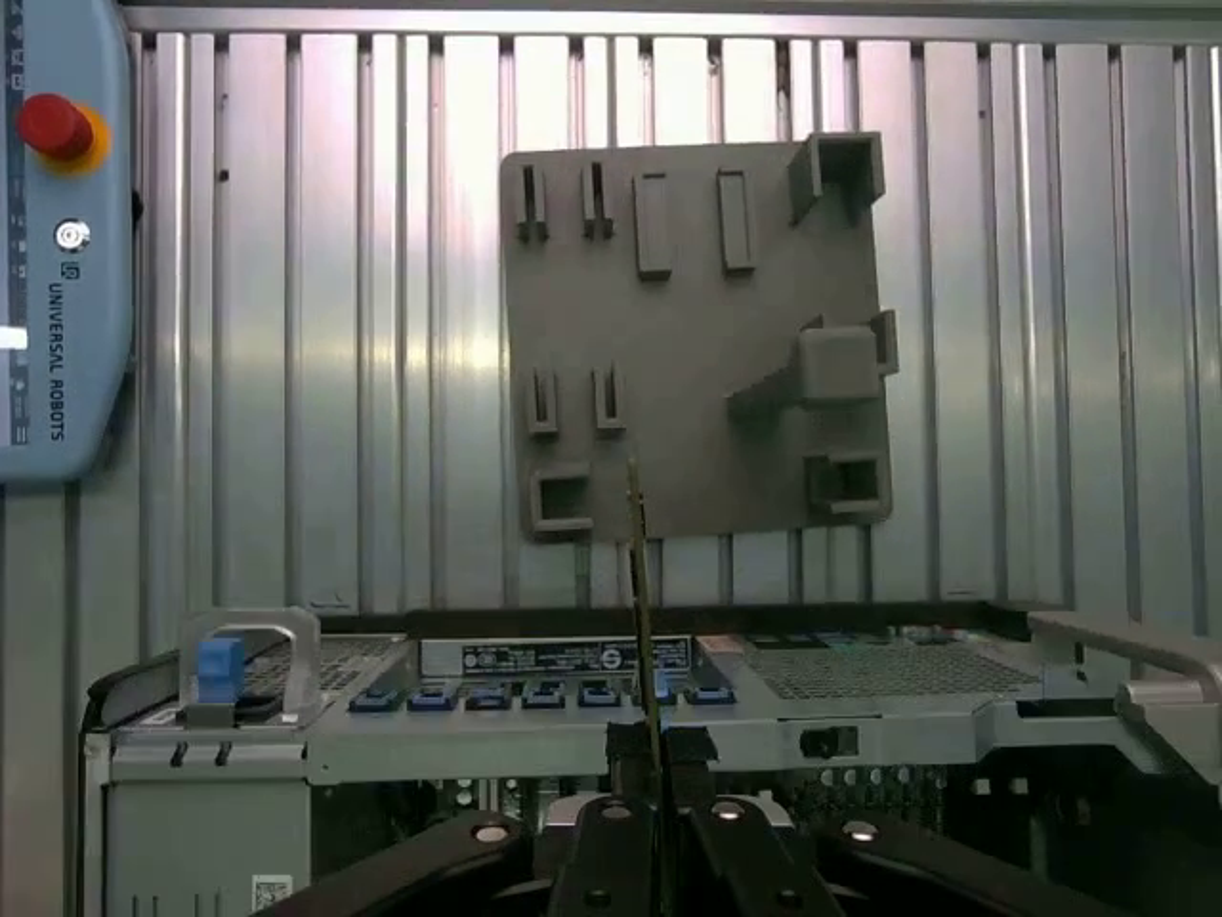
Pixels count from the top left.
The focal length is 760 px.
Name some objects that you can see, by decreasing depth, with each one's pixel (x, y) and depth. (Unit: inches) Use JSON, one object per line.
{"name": "gray plastic fixture plate", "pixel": [711, 316], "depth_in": 16.4}
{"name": "gray metal server chassis", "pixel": [184, 822], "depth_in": 9.6}

